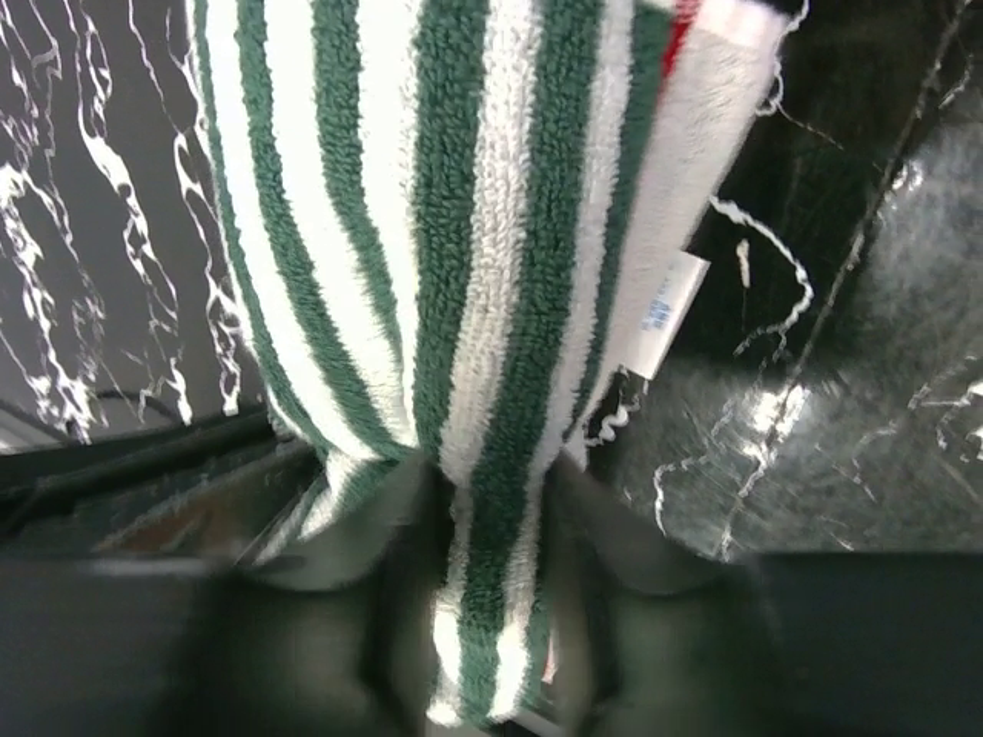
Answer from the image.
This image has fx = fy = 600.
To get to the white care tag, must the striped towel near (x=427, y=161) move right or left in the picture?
Right.

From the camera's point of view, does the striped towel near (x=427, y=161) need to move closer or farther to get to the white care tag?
Farther.

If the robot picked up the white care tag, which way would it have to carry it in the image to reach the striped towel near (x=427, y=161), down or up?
Up.

